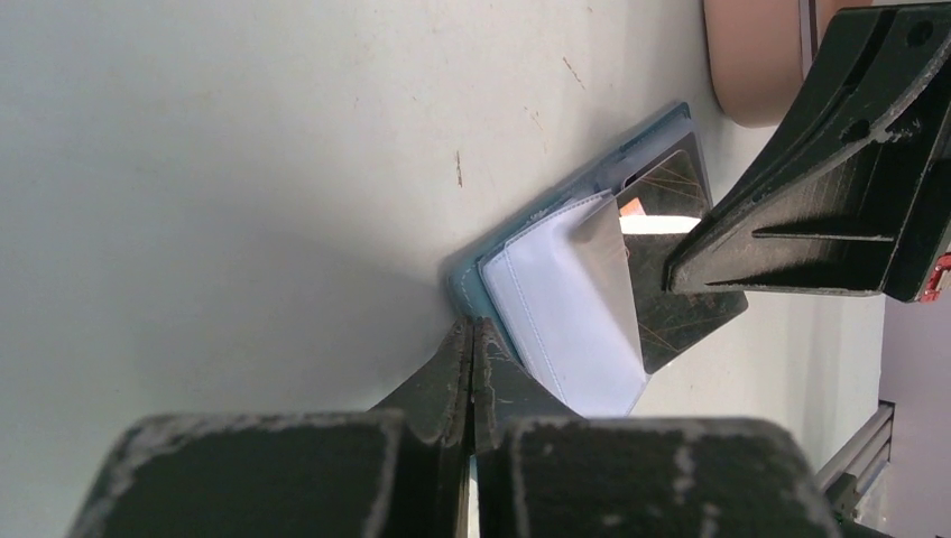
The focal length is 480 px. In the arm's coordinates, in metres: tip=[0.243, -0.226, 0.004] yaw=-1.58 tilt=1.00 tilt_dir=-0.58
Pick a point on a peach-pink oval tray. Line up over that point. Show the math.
Peach-pink oval tray: at (754, 62)
Where the gripper would land: (464, 326)
Gap right in the picture ~ 0.161 m
Gap up in the picture ~ 0.109 m
Picture right, in the arm's axes = (cos(yaw), sin(yaw)) = (cos(-1.58), sin(-1.58)) = (-0.009, -1.000)
Picture up, in the arm's axes = (-sin(yaw), cos(yaw)) = (1.000, -0.009)
Move = gap right * picture right + gap up * picture up = 0.161 * (-0.009, -1.000) + 0.109 * (1.000, -0.009) = (0.108, -0.162) m
New position = tip + move = (0.243, -0.226) + (0.108, -0.162) = (0.351, -0.388) m
Length of the move = sqrt(0.108**2 + (-0.162)**2) = 0.195 m
Lined up already (within 0.02 m)? 0.195 >= 0.02, so no
